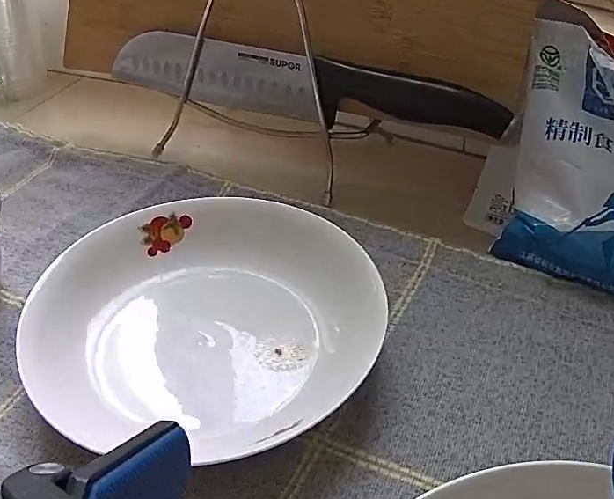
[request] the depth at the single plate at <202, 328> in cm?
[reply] 33.4 cm.
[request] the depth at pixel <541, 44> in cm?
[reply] 37.3 cm.
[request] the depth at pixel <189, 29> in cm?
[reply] 44.4 cm.
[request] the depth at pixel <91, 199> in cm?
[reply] 43.7 cm.
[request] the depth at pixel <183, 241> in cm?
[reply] 37.3 cm.
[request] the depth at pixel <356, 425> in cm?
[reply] 28.9 cm.
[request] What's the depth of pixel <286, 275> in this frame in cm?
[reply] 35.5 cm.
